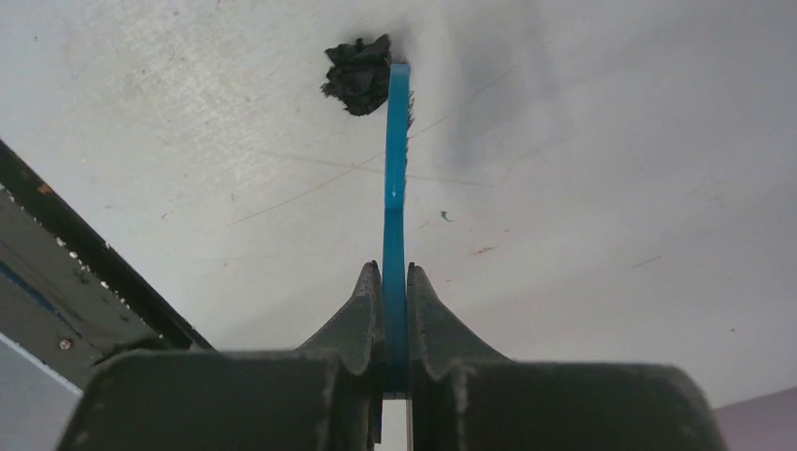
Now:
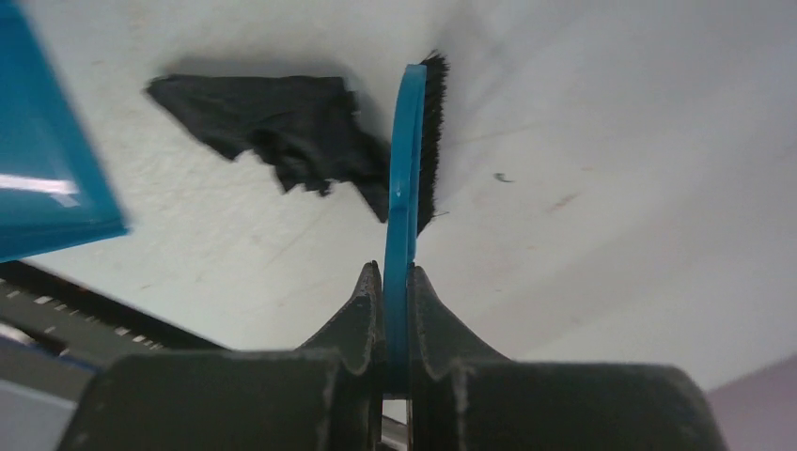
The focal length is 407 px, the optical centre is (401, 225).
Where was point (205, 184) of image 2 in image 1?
[212, 137]
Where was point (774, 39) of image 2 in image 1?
[641, 184]
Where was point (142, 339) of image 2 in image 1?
[75, 257]
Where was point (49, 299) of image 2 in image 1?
[4, 187]
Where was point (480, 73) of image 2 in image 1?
[455, 133]
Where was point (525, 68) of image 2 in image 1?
[487, 141]
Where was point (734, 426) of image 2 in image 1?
out of view
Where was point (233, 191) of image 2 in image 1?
[233, 151]
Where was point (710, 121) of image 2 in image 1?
[595, 225]
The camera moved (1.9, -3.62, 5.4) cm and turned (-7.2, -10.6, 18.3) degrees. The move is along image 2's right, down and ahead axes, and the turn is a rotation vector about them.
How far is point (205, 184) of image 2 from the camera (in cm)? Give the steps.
Same point in image 1: (212, 137)
Lens distortion: small
Without the rotation = (212, 137) rotated by (7.2, 10.6, -18.3) degrees = (268, 141)
Disparity in x = 268 − 205 = 63 px
Pixels from centre = 268 − 401 = -133 px
Depth = (focal length × move right − pixels from centre × move ahead) / disparity = (407 × 1.9 − (-133) × 5.4) / 63 = (773.3 − (-718.2)) / 63 = 1491.5 / 63 = 23.7 cm
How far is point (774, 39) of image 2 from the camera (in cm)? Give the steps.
Same point in image 1: (641, 184)
Lens distortion: small
Without the rotation = (641, 184) rotated by (7.2, 10.6, -18.3) degrees = (726, 22)
Disparity in x = 726 − 774 = -48 px
Pixels from centre = 726 − 401 = 325 px
Depth = (focal length × move right − pixels from centre × move ahead) / disparity = (407 × 1.9 − 325 × 5.4) / (-48) = (773.3 − 1755) / (-48) = -981.7 / (-48) = 20.5 cm
